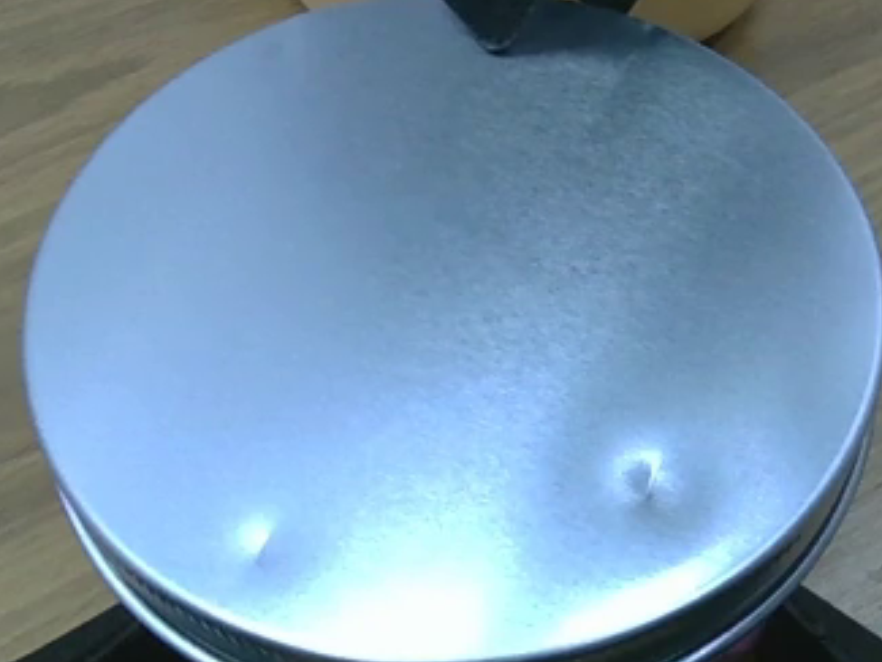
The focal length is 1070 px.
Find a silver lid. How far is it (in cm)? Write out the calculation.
Location: (462, 351)
Opposite edges: (25, 333), (876, 378)
Apparent size = sqrt((876 - 25)**2 + (378 - 333)**2) = 852 px
Actual size ~ 7.6 cm
Distance = focal length * actual size / apparent size = 1070 * 7.6 / 852 = 9.5 cm
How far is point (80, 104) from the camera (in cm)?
21.2
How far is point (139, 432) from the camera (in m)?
0.090
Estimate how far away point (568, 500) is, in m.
0.086
